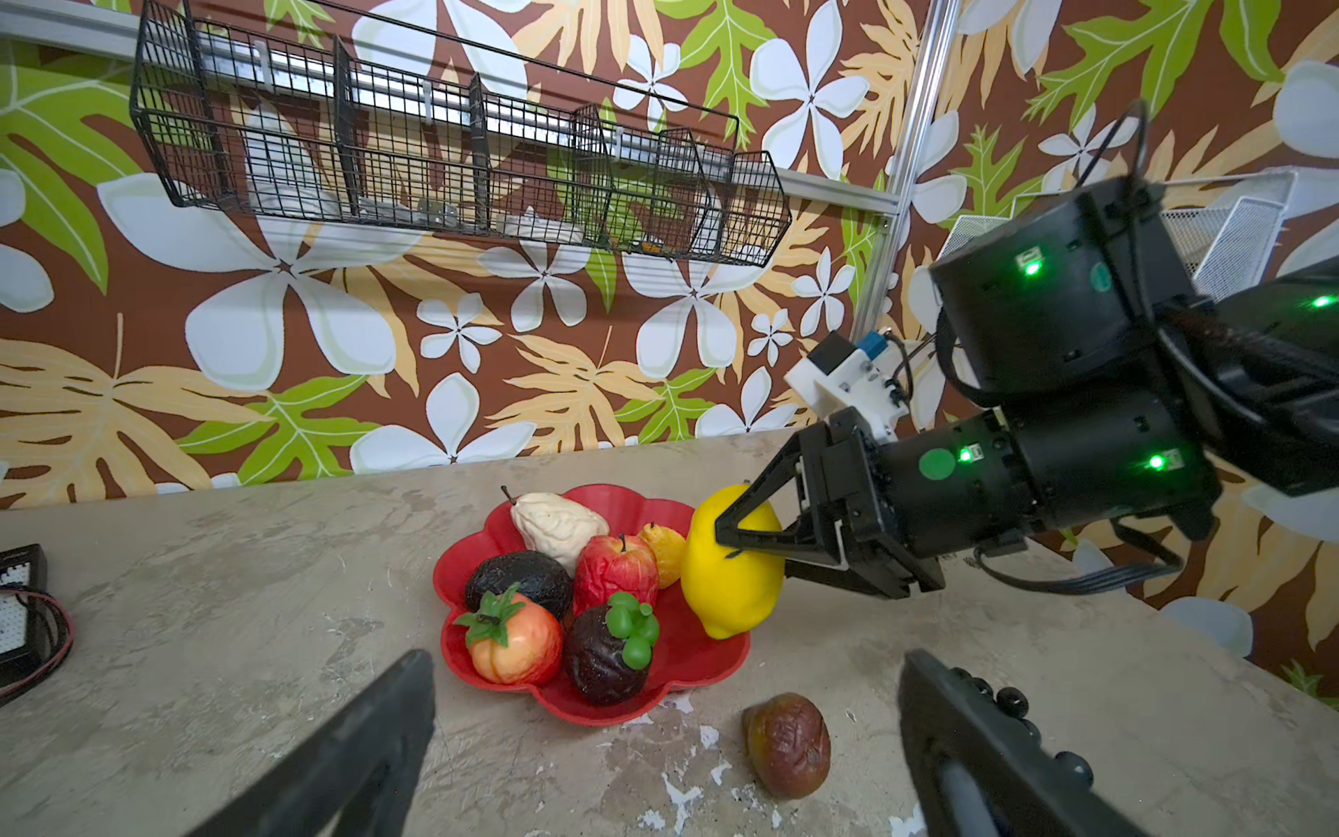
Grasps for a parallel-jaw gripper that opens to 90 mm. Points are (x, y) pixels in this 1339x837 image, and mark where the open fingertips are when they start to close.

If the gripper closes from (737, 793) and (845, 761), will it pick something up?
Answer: Yes

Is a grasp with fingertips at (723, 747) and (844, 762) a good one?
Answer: Yes

